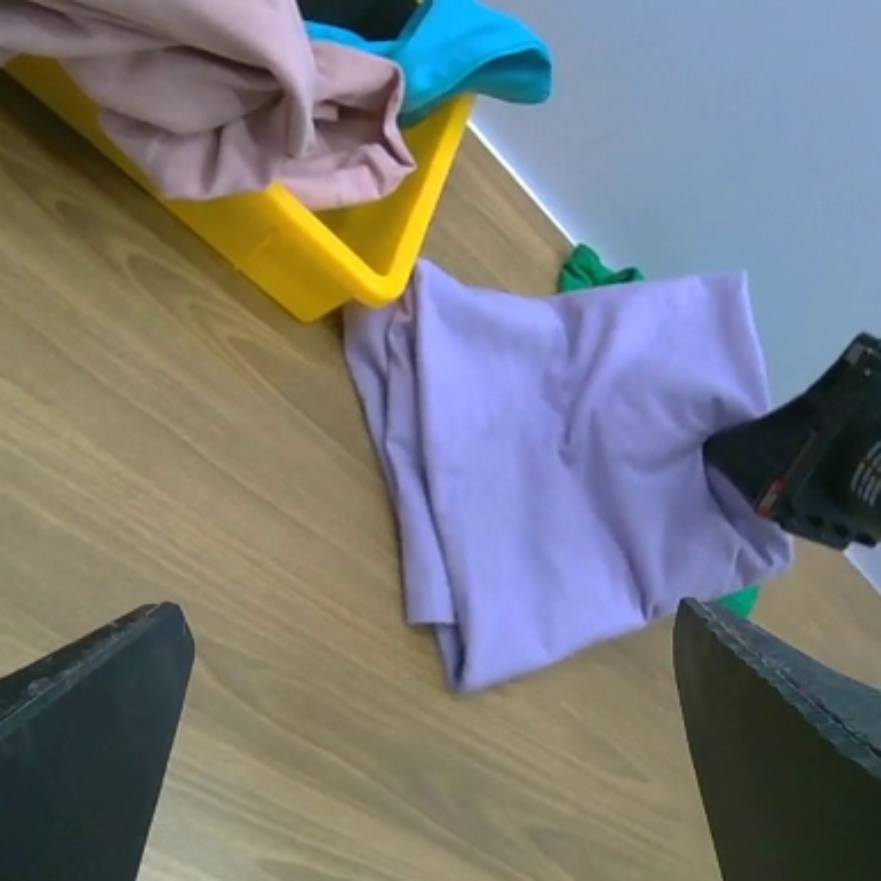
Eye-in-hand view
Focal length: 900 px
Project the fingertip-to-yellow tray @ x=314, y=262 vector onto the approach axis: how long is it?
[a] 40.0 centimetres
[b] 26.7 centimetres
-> [b] 26.7 centimetres
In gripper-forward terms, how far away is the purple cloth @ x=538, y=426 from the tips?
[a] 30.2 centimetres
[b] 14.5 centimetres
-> [a] 30.2 centimetres
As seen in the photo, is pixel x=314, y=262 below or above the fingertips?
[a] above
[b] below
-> [a] above
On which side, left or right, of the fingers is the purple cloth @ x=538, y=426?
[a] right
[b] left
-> [a] right
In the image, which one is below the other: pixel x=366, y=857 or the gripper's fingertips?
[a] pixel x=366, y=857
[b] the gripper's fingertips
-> [a] pixel x=366, y=857
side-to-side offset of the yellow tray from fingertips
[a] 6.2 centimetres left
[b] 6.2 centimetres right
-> [a] 6.2 centimetres left
